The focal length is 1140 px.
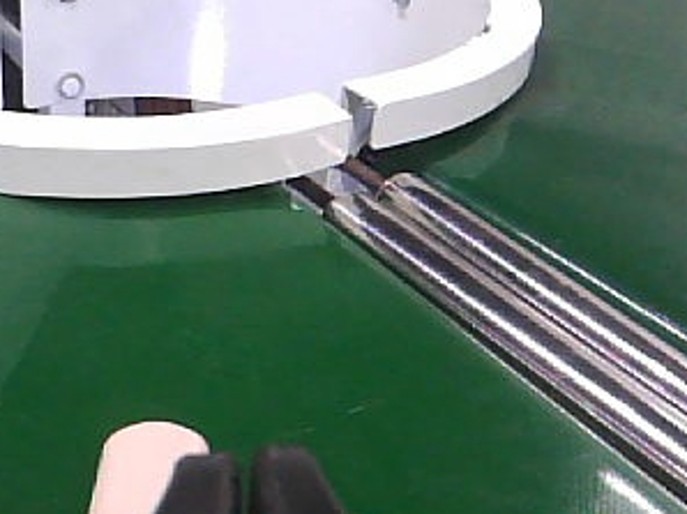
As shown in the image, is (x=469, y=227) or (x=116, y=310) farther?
(x=469, y=227)

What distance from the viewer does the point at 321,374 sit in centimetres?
53.2

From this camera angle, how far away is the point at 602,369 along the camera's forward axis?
568 mm

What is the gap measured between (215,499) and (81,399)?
40.6 centimetres

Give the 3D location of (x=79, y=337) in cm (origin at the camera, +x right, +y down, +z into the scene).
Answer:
(-12.4, 3.8, 53.0)

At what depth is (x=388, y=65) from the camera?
1.08 m

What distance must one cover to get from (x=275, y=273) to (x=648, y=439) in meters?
0.20

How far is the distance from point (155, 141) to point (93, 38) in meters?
0.57

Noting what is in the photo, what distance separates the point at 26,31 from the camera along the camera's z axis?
1116 mm

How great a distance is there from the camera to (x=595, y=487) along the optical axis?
49.2 centimetres

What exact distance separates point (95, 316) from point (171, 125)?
145 millimetres

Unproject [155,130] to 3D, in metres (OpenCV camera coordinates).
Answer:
(-0.106, -0.072, 0.637)

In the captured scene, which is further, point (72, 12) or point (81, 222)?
point (72, 12)

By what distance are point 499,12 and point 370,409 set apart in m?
0.45

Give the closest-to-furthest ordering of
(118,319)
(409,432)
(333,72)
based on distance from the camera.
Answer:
(409,432)
(118,319)
(333,72)

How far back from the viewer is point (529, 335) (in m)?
0.59

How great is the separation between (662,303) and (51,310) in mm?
321

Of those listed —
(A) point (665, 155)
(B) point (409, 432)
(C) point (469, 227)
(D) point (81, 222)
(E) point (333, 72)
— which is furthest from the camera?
(E) point (333, 72)

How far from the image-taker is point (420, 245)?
64.8 centimetres

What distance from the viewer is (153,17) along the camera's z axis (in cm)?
115.4

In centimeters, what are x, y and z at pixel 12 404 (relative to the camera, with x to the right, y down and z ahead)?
(-14.3, 6.4, 48.4)

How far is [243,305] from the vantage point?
57.0 centimetres

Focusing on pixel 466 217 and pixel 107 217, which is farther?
pixel 466 217
